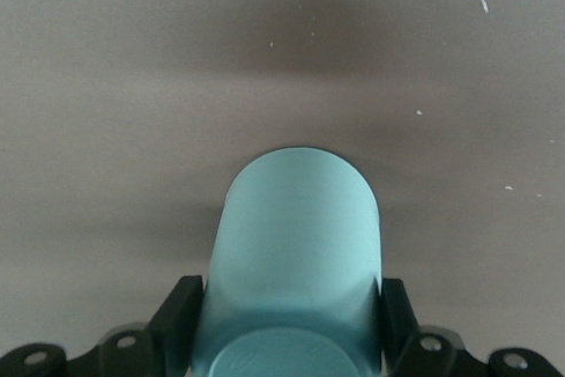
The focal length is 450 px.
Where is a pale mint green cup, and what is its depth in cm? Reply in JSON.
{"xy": [287, 338], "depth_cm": 11.7}
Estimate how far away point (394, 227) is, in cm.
19.9
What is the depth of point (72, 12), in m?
0.17
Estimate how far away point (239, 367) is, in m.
0.12
